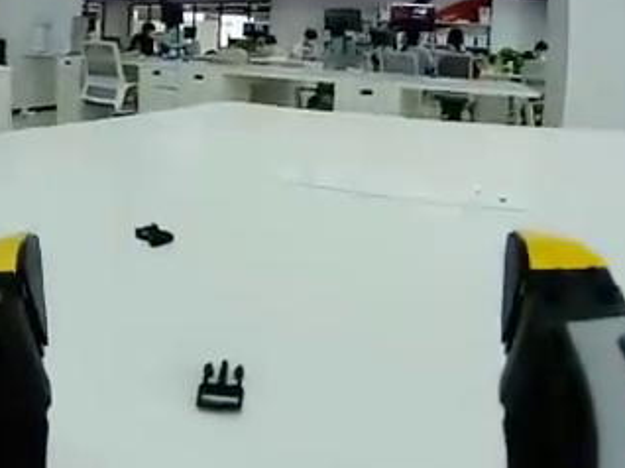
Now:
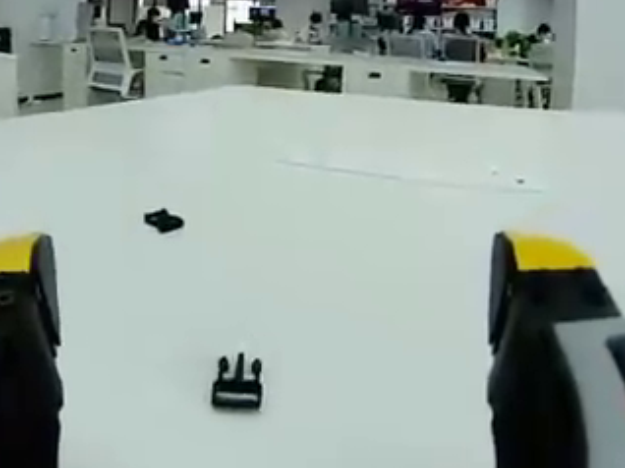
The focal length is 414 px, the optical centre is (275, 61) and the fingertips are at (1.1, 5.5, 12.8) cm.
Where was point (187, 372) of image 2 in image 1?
[173, 380]
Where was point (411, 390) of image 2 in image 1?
[389, 399]
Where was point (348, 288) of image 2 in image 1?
[332, 302]
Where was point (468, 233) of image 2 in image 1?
[455, 250]
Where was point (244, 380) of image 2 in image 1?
[227, 384]
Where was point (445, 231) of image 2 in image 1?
[436, 247]
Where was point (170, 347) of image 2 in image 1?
[156, 358]
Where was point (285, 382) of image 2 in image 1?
[269, 389]
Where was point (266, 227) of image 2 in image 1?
[253, 242]
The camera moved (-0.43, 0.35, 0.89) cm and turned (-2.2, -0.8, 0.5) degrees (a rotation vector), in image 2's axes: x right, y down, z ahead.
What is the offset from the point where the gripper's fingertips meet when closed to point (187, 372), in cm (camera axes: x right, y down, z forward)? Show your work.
In image 1: (173, 380)
Lens distortion: too large to triangulate
Depth ≈ 14.5 cm
Right of the camera ≈ -4.0 cm
Down from the camera ≈ 14.1 cm
From the fingertips = (right, down, depth) - fingertips = (-4.0, 14.1, 14.5) - (1.1, 5.5, 12.8) = (-5.1, 8.6, 1.7) cm
Between the fingers? no
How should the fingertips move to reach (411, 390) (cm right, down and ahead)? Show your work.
In image 1: (389, 399)
Lens distortion: too large to triangulate
Depth ≈ 13.4 cm
Right of the camera ≈ 6.1 cm
Down from the camera ≈ 14.8 cm
From the fingertips = (right, down, depth) - fingertips = (6.1, 14.8, 13.4) - (1.1, 5.5, 12.8) = (5.0, 9.3, 0.6) cm
Between the fingers? no
